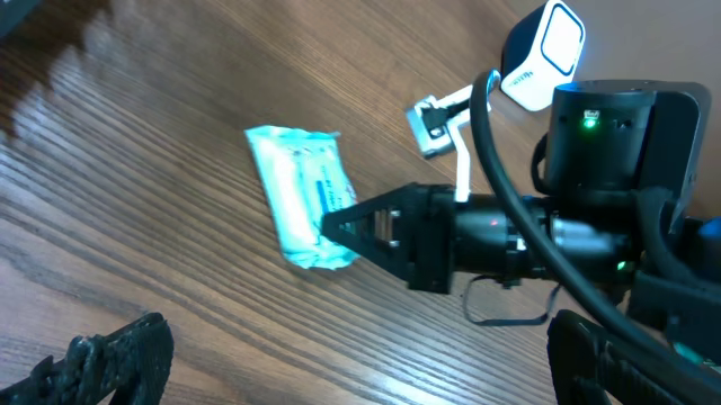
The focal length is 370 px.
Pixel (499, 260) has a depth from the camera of 23cm.
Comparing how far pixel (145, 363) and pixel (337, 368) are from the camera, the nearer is pixel (145, 363).
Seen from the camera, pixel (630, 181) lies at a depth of 19cm.
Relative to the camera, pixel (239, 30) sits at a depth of 32cm.
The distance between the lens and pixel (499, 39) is 56cm.
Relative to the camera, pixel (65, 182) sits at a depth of 23cm.
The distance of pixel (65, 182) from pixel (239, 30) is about 19cm.
